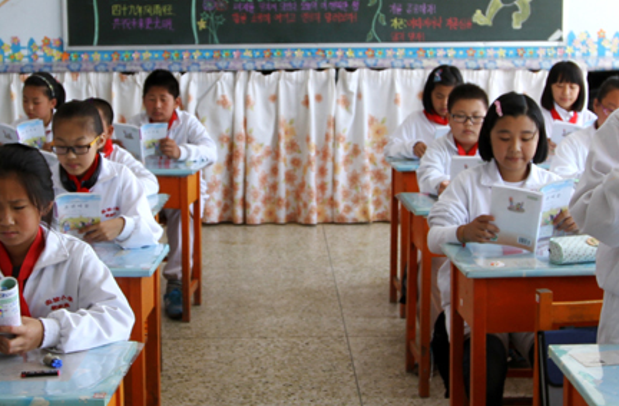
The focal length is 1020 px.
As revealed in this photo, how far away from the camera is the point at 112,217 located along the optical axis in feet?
11.0

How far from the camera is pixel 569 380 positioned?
2053mm

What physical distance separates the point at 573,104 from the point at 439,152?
1.27m

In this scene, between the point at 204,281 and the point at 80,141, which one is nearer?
the point at 80,141

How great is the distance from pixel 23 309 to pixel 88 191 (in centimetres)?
136

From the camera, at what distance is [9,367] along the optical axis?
6.72 feet

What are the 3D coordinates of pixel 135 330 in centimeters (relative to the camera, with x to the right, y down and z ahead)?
(-50, 37, 295)

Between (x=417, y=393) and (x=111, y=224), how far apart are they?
4.54 ft

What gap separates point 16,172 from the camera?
2306 mm

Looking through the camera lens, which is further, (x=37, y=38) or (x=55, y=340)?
(x=37, y=38)

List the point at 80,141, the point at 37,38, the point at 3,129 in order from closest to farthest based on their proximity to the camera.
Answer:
the point at 80,141
the point at 3,129
the point at 37,38

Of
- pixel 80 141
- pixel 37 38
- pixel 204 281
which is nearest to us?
pixel 80 141

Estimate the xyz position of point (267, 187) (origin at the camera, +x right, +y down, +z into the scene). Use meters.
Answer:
(-0.30, -0.11, 7.24)

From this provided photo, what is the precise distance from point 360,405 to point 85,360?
6.03ft

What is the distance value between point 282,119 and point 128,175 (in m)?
3.60

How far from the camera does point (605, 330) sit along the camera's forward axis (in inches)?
90.7

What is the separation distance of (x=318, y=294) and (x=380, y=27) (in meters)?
2.48

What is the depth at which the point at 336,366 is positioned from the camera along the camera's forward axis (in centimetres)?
421

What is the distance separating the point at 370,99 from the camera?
7095 mm

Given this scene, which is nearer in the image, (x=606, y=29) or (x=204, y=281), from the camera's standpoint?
(x=204, y=281)

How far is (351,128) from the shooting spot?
7140mm

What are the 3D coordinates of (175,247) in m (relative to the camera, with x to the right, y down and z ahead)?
(-0.68, 0.22, 5.18)

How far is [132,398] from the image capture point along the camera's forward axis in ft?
9.99
